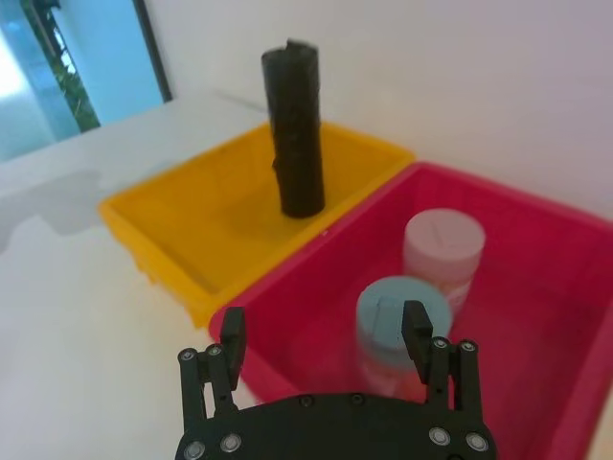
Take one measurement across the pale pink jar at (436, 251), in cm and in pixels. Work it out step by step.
True span ≈ 5.0 cm
Edges: (404, 237), (475, 270)
Span in pixels = √((475 − 404)² + (270 − 237)²) = 78 px
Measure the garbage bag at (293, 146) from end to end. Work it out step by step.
True span ≈ 17.0 cm
Edges: (288, 40), (298, 218)
Span in pixels = √((298 − 288)² + (218 − 40)²) = 178 px
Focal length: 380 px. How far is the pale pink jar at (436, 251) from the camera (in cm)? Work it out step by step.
Depth = focal length × true span / span in pixels = 380 × 5.0 / 78 = 24.4 cm
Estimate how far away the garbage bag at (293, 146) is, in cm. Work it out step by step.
Depth = focal length × true span / span in pixels = 380 × 17.0 / 178 = 36.3 cm
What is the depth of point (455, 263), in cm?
23.4
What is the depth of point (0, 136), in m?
1.709
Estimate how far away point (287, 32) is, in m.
0.520
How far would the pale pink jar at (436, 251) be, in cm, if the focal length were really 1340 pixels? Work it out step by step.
Depth = focal length × true span / span in pixels = 1340 × 5.0 / 78 = 85.9 cm
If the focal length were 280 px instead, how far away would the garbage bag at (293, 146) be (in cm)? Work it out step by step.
Depth = focal length × true span / span in pixels = 280 × 17.0 / 178 = 26.7 cm
